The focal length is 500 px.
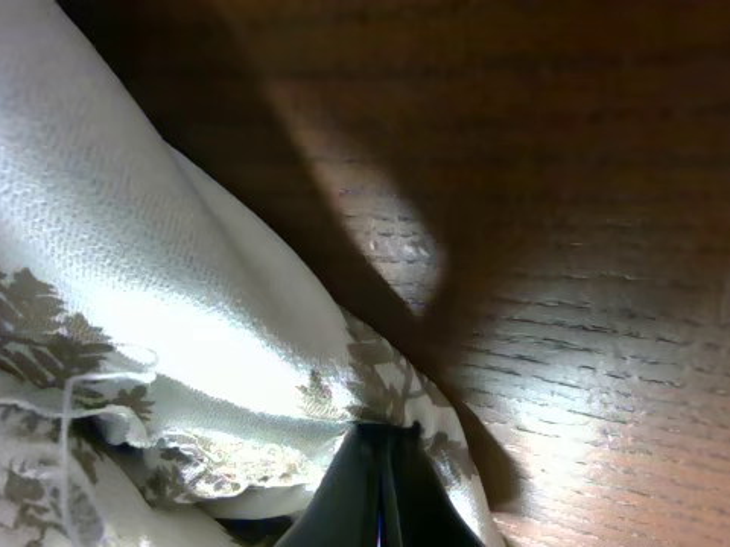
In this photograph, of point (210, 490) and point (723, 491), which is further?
point (210, 490)

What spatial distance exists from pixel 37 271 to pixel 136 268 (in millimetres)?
18

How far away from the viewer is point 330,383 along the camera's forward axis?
80 mm

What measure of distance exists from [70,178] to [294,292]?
0.114 ft

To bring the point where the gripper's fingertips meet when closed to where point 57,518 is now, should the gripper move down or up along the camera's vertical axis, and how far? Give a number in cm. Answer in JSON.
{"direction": "down", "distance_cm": 2.0}

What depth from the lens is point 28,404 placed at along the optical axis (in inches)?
3.97

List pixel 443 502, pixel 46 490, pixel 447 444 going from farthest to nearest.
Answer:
pixel 46 490 → pixel 447 444 → pixel 443 502

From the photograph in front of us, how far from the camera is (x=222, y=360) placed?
3.34 inches

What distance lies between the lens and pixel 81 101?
0.067m

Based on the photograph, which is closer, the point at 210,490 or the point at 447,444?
the point at 447,444

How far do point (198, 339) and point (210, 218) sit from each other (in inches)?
0.83

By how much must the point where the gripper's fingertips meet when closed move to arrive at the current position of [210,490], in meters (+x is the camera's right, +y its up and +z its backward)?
(-0.039, -0.015, -0.019)

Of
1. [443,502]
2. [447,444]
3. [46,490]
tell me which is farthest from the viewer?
[46,490]

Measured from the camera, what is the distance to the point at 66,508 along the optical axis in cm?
11.1

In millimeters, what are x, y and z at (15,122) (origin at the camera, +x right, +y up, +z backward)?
(-45, 19, -64)

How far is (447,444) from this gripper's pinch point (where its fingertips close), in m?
0.014

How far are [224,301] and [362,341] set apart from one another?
0.075 feet

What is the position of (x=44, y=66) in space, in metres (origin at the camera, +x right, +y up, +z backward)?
(-0.041, 0.027, -0.064)

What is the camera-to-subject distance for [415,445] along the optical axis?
0.078 meters

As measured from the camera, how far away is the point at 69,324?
3.43 inches

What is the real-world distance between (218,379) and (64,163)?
0.141ft

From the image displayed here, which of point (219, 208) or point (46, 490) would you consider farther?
point (46, 490)

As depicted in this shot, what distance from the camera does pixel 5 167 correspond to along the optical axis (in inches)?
2.62

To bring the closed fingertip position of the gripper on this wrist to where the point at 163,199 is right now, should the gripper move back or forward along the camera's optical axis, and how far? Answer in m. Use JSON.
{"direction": "back", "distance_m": 0.023}

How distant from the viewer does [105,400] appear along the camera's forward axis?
0.323 feet

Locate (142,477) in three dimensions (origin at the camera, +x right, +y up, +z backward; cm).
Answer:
(-5.1, -4.7, -11.4)

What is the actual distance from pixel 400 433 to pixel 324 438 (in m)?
0.018
